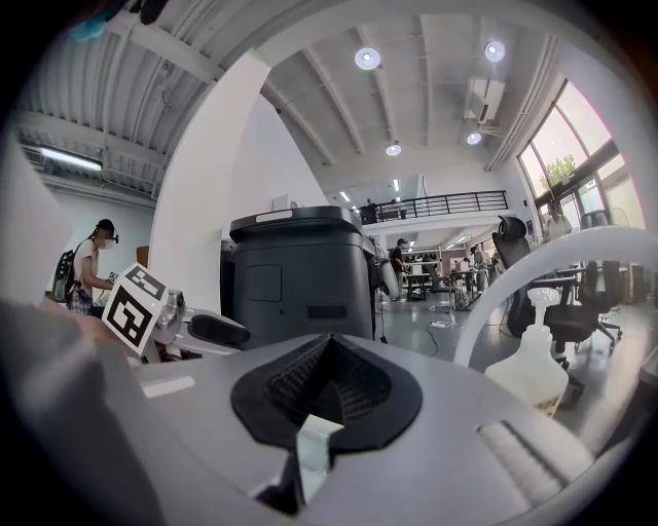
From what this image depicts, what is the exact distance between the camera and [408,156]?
4.82 m

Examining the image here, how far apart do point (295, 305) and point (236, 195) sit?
5.048ft

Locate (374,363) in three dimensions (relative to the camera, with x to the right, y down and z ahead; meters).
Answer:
(0.021, 0.054, 0.068)

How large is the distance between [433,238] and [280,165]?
18.185 feet

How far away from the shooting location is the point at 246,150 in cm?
151.4

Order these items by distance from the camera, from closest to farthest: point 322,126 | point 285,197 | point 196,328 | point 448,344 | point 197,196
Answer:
point 196,328 < point 197,196 < point 448,344 < point 285,197 < point 322,126

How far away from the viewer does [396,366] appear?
0.207ft

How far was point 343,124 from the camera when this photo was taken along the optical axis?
4.31 meters

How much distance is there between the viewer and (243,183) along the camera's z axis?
1.49 metres

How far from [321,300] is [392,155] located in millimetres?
6392

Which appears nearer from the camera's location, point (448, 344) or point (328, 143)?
point (448, 344)

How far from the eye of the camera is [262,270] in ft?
1.67

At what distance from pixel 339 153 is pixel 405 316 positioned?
6198 mm

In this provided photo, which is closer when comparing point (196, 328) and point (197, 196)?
point (196, 328)

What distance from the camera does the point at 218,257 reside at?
19.60 inches

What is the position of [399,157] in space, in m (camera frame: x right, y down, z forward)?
(2.484, -3.732, 4.932)

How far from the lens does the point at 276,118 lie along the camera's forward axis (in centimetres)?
204.3
